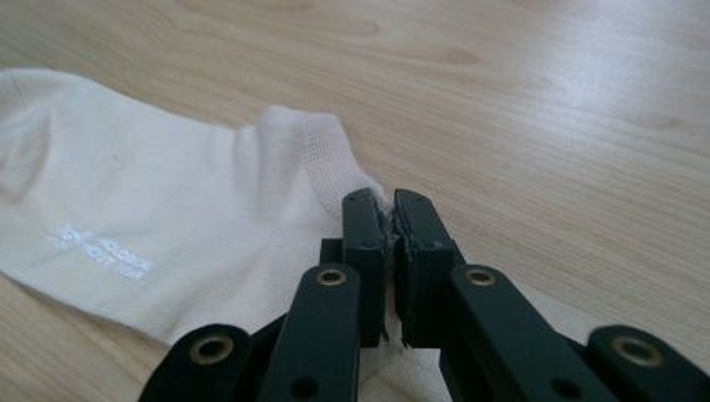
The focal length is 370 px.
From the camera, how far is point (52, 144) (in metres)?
0.13

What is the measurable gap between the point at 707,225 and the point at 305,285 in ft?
0.46

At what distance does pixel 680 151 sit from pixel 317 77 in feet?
0.48

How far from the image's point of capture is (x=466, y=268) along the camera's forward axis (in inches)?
2.88

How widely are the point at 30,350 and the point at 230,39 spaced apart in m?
0.15

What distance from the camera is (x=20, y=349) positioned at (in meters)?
0.11

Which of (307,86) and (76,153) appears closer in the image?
(76,153)

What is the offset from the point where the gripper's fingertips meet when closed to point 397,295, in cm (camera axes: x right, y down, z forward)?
(0.1, 1.6, -2.8)

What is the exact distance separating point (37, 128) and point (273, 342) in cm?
13.1

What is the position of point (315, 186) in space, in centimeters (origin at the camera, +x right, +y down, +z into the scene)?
(-1.1, -0.4, 10.7)

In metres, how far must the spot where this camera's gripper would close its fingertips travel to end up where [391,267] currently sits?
0.03

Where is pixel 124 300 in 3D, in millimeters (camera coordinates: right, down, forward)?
(-59, 26, 93)

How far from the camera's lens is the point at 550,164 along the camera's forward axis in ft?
0.45

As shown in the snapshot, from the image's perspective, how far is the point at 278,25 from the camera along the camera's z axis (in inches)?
7.20

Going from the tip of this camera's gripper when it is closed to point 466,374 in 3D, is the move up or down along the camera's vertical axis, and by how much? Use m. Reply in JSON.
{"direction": "down", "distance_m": 0.025}

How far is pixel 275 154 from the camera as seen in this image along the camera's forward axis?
0.12 metres

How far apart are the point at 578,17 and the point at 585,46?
2.2cm

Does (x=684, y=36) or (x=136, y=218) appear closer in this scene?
(x=136, y=218)

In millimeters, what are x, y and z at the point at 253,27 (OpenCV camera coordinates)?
(-51, -87, 183)

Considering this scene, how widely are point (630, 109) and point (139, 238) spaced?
187mm

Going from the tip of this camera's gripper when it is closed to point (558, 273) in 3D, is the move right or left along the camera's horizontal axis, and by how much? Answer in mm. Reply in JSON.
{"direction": "right", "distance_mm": 56}

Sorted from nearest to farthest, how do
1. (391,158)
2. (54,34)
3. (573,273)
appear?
(573,273)
(391,158)
(54,34)

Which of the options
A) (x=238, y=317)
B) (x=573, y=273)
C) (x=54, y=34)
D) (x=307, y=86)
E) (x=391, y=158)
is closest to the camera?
(x=238, y=317)

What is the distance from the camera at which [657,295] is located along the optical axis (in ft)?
0.36

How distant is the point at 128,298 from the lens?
0.09 m

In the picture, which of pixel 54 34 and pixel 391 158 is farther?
pixel 54 34

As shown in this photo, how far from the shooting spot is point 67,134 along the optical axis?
0.428 feet
